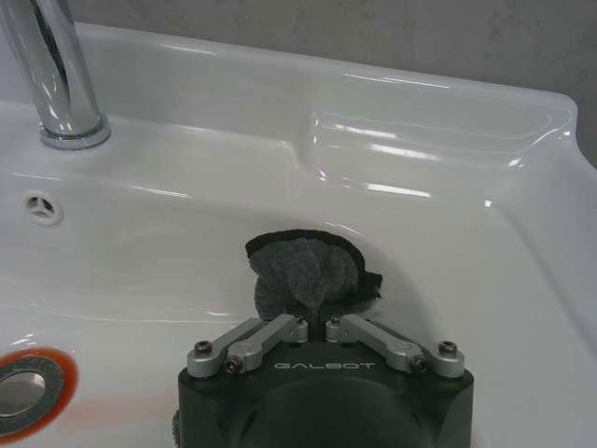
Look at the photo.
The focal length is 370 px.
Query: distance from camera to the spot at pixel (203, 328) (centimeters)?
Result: 28.1cm or so.
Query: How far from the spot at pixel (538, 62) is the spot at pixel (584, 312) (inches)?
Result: I'd say 7.8in.
